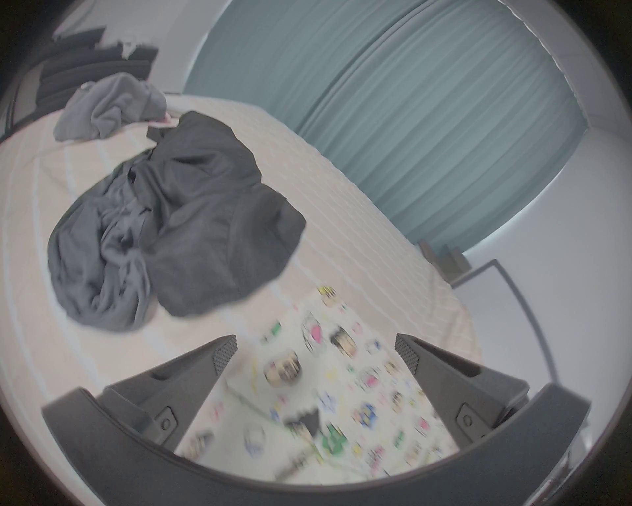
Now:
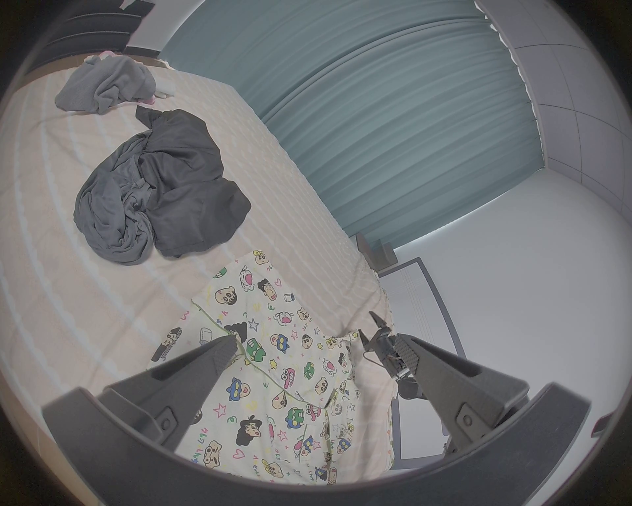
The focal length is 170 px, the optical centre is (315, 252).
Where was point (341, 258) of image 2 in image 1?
[414, 274]
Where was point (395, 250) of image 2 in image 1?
[465, 254]
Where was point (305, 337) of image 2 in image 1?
[395, 396]
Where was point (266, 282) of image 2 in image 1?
[341, 331]
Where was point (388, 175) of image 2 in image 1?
[444, 169]
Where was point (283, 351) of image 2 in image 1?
[369, 425]
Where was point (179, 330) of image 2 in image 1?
[209, 435]
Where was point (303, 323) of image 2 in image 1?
[392, 378]
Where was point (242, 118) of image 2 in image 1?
[276, 132]
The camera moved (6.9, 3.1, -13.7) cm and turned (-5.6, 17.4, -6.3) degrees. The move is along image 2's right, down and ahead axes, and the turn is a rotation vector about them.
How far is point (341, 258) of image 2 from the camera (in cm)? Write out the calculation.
Same point in image 1: (414, 274)
Lens distortion: too large to triangulate
Estimated depth ≈ 99.4 cm
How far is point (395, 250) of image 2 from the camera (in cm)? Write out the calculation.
Same point in image 1: (465, 254)
Lens distortion: too large to triangulate
Estimated depth ≈ 171.0 cm
